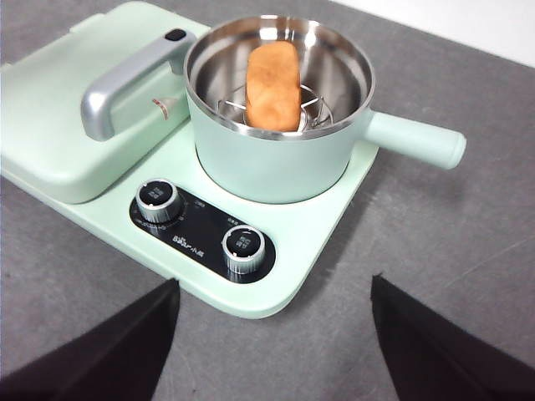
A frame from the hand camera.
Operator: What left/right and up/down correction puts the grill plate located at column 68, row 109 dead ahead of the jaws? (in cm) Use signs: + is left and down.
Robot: (+18.5, -2.4)
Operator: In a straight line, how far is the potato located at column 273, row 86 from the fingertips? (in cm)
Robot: 21.7
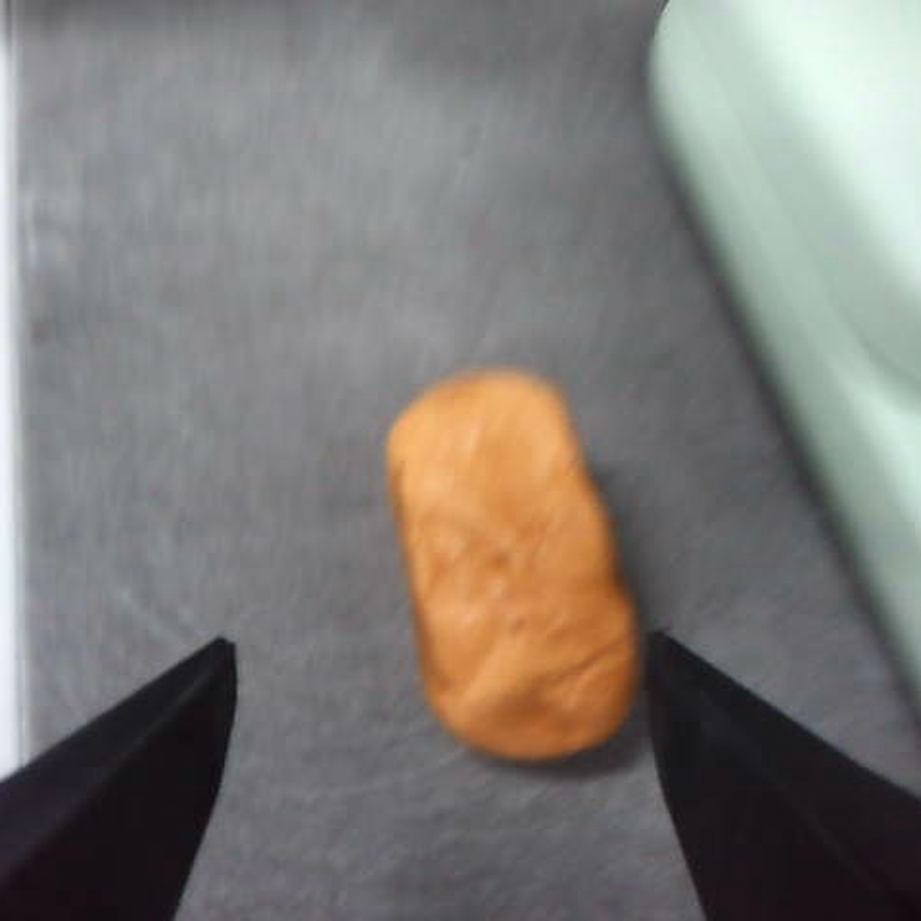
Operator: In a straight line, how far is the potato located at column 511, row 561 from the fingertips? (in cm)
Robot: 6.2
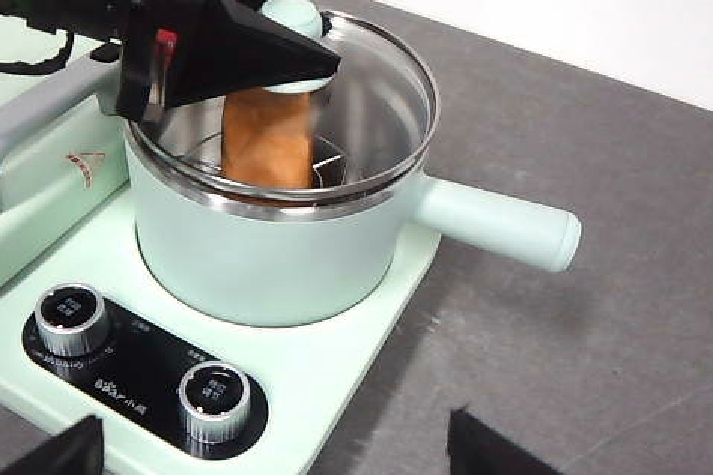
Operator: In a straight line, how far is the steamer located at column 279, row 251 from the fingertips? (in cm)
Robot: 19.2
